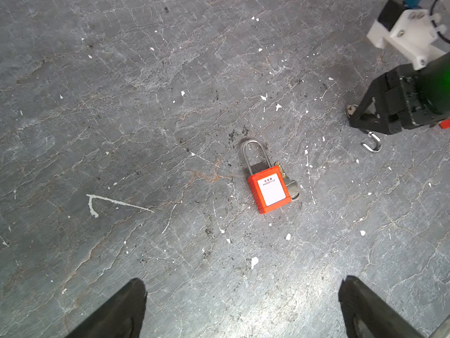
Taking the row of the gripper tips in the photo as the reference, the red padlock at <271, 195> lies above it.
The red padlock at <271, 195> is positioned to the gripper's right.
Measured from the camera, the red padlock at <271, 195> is 25.6 centimeters away.
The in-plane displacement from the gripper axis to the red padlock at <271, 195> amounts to 3.5 centimeters to the right and 5.2 centimeters down.
